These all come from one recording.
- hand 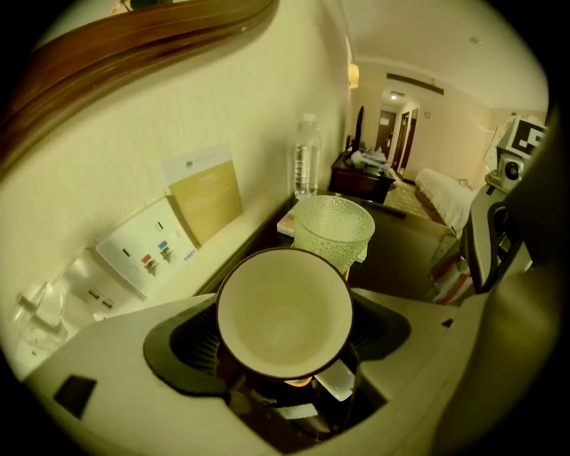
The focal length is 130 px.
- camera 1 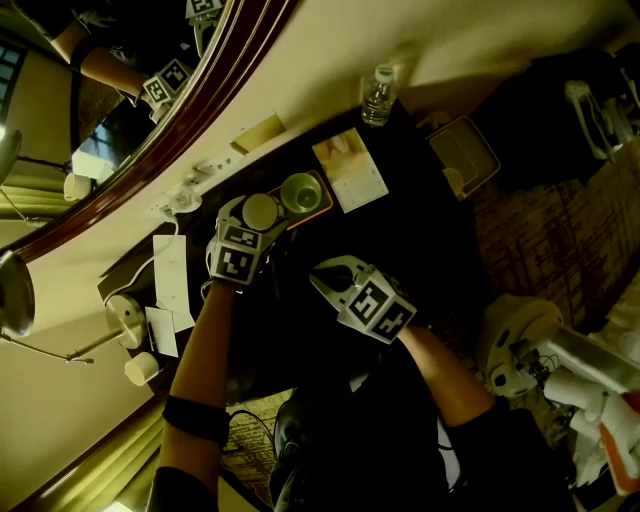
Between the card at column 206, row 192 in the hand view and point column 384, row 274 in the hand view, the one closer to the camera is the card at column 206, row 192 in the hand view.
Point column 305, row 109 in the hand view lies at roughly 0.336m from the camera.
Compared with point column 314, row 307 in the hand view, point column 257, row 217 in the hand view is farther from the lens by 0.205m.
